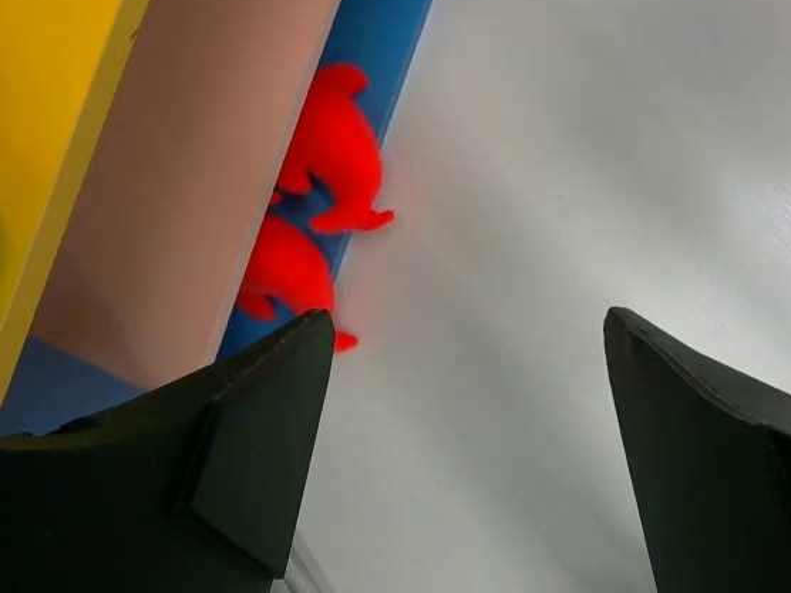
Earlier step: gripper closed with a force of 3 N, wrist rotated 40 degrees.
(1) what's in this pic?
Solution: A gripper's two dark fingers over a pale surface, next to a yellow, brownish and blue item with red animal-like shapes along its blue edge.
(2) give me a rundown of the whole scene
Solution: Two dark gripper fingers reach in from the bottom corners over a plain whitish surface. On the left is an item with yellow, brownish-pink and blue parts, and two bright red animal-like shapes show against the blue.
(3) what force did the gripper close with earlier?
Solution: It closed with 3 N.
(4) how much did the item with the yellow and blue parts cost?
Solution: Can't tell its price from a photo.
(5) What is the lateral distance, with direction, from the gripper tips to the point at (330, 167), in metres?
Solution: left 0.108
